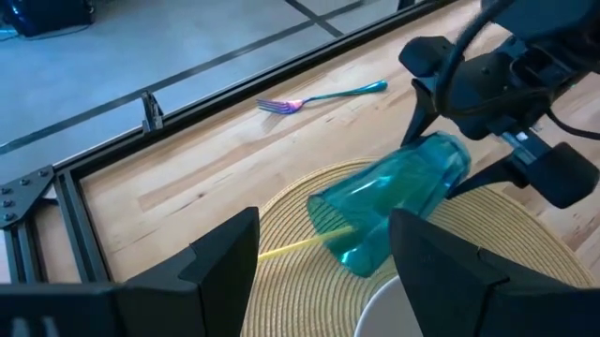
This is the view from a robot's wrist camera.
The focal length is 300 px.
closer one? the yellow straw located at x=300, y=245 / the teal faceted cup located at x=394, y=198 The teal faceted cup
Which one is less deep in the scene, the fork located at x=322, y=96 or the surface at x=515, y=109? The surface at x=515, y=109
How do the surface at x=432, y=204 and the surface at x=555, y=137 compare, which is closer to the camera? The surface at x=432, y=204
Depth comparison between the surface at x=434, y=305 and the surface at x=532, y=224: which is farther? The surface at x=532, y=224
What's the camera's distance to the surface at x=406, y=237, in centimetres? Around 9.2 centimeters
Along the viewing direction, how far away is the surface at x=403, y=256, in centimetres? Around 9.4 centimeters
